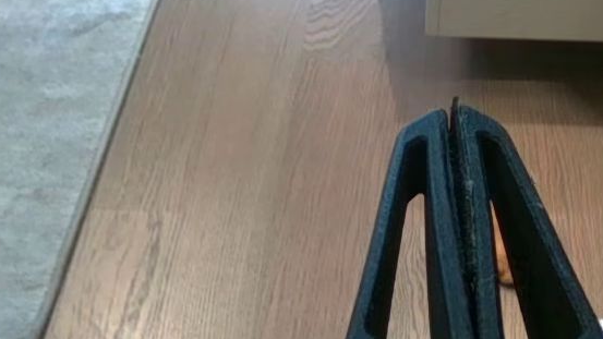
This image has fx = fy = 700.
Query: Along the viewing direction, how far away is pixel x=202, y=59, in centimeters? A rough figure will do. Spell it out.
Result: one hundred twenty centimetres
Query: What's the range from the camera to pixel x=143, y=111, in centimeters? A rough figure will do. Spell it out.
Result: one hundred fourteen centimetres
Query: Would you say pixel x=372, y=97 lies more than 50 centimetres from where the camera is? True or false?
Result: true
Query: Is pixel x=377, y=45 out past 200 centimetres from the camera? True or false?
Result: false
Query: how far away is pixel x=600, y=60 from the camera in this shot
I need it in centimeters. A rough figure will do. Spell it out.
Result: one hundred twelve centimetres
